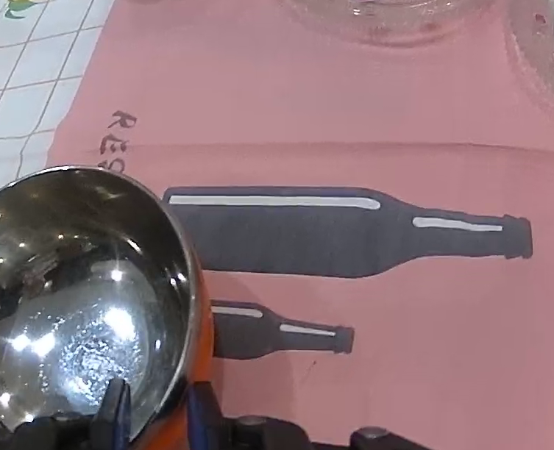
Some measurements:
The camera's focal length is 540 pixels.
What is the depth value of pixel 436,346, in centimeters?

20.8 cm.

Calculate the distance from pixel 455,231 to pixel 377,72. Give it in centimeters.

9.8 cm.

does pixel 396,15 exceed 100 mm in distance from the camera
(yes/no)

Yes.

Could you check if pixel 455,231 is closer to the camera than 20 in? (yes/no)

Yes.

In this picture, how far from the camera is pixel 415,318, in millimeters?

215 mm.

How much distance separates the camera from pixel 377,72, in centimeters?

27.9 cm.

